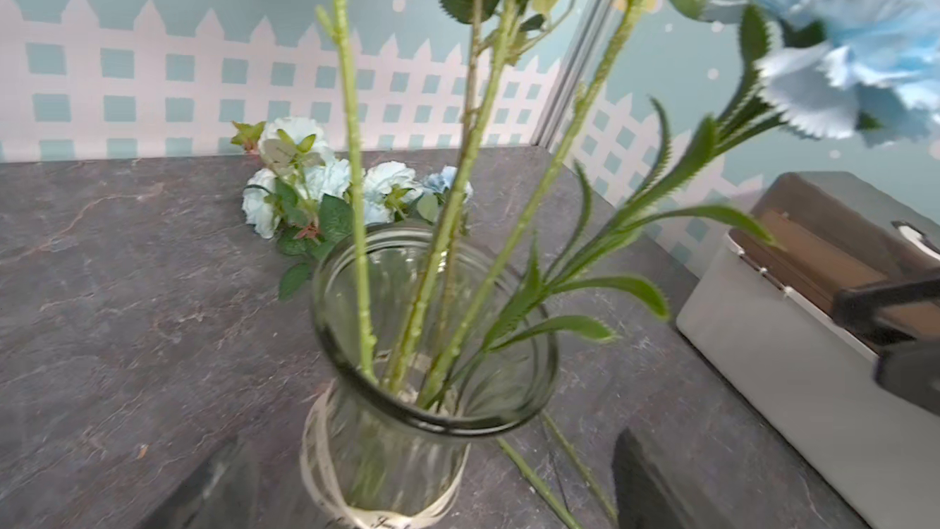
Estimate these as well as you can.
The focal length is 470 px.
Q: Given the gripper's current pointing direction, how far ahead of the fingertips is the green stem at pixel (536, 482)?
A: About 0.174 m.
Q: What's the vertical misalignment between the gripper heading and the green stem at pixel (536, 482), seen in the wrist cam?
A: I'd say 0.268 m down.
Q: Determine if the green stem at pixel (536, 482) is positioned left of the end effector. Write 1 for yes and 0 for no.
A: 0
